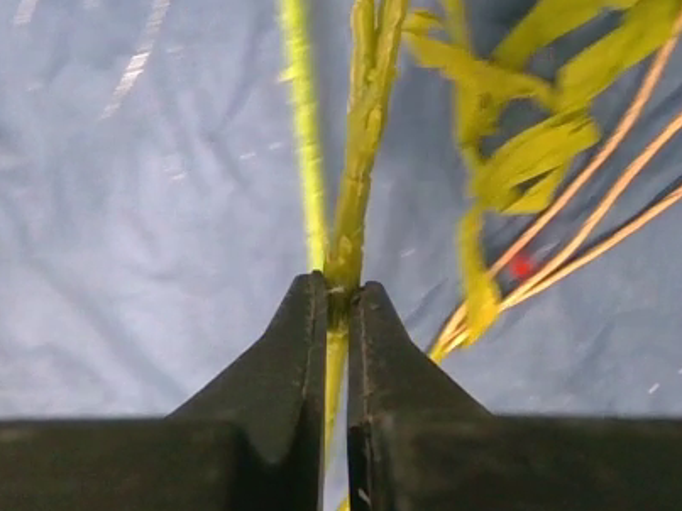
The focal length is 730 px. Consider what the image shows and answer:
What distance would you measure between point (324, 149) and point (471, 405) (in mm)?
105

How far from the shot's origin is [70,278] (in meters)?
0.23

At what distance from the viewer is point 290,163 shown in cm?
18.5

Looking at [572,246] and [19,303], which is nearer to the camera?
[572,246]

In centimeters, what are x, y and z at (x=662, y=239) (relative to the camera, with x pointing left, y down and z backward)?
(-7.2, -0.4, -16.3)

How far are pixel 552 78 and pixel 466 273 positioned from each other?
5.4 cm

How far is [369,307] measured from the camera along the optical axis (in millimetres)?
122

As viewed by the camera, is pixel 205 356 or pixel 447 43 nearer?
pixel 447 43

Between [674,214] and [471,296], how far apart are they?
0.170ft

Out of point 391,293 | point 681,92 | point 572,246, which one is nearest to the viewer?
point 681,92

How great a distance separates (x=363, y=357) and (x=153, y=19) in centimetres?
12.0

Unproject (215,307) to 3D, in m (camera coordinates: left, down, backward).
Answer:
(0.037, 0.015, -0.219)

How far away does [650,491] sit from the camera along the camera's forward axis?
33 mm

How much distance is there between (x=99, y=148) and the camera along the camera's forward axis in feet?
0.67

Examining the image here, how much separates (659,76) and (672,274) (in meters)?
0.05

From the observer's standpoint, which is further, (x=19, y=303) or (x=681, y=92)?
(x=19, y=303)

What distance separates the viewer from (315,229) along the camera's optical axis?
19.3 cm

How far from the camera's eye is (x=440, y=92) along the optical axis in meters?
0.16

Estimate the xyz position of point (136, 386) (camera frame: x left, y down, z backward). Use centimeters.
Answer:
(6.8, 4.3, -24.7)

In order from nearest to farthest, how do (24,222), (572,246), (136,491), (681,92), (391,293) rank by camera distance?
(136,491) < (681,92) < (572,246) < (391,293) < (24,222)

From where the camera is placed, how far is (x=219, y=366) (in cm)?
23.2

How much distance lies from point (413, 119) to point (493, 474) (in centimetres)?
14.1

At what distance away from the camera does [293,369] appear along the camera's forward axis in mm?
96
